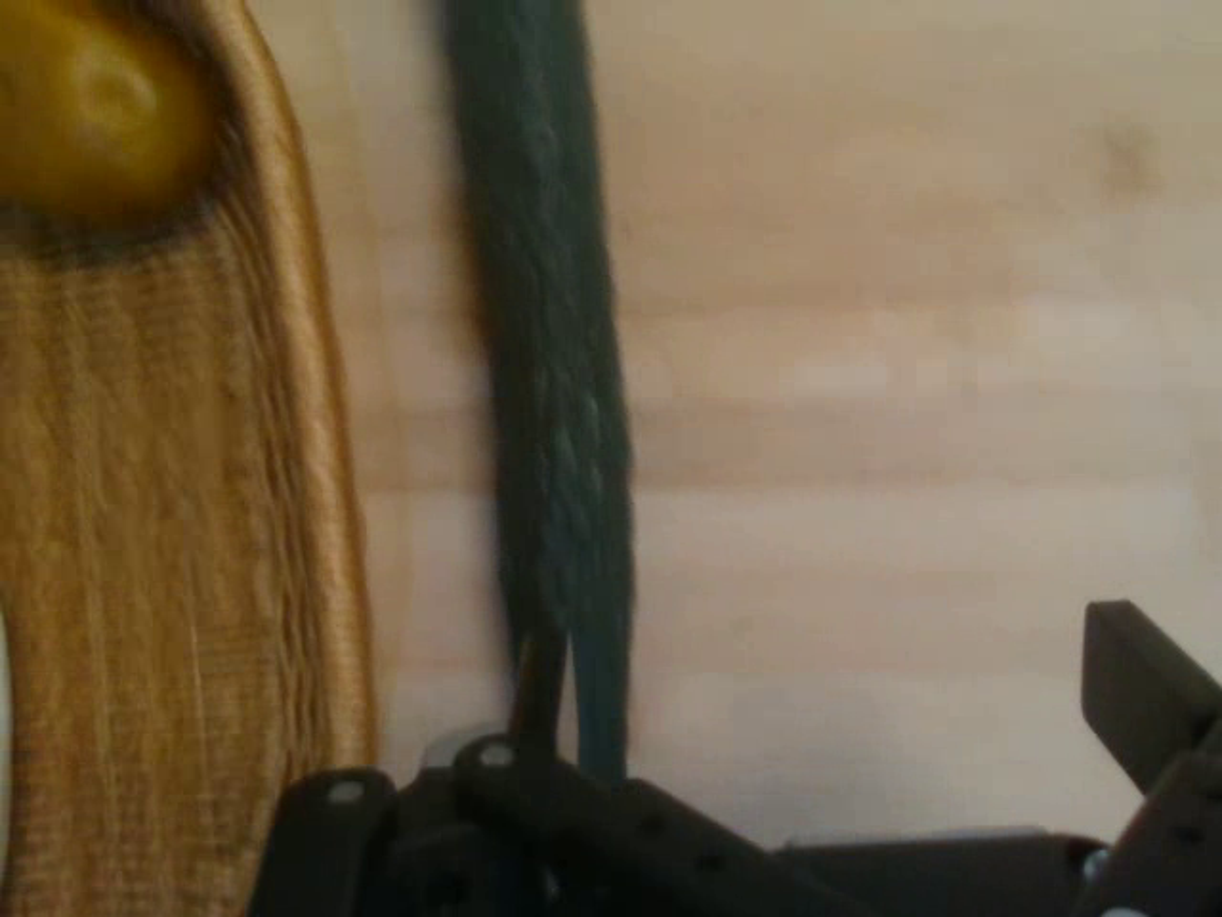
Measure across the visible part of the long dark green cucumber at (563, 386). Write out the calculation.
True size ≈ 3.6 cm
Edge pixels: (493, 393), (622, 381)
Size in the image = √((622 - 493)² + (393 - 381)²) = 130 px
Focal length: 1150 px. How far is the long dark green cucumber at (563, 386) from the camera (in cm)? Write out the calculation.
Depth = focal length × true size / size in the image = 1150 × 3.6 / 130 = 31.8 cm
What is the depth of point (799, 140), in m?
0.321
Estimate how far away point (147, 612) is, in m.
0.316
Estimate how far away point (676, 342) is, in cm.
31.7
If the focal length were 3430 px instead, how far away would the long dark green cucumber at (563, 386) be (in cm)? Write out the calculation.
Depth = focal length × true size / size in the image = 3430 × 3.6 / 130 = 95.0 cm
